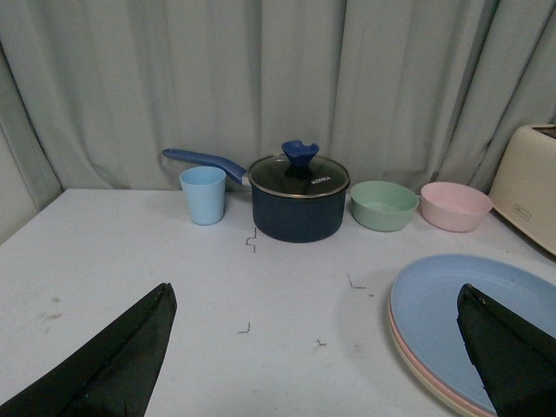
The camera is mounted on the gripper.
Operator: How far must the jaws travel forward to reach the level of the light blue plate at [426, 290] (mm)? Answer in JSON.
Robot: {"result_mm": 263}
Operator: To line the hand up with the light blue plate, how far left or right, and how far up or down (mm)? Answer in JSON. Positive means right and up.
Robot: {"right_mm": 185, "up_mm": -244}
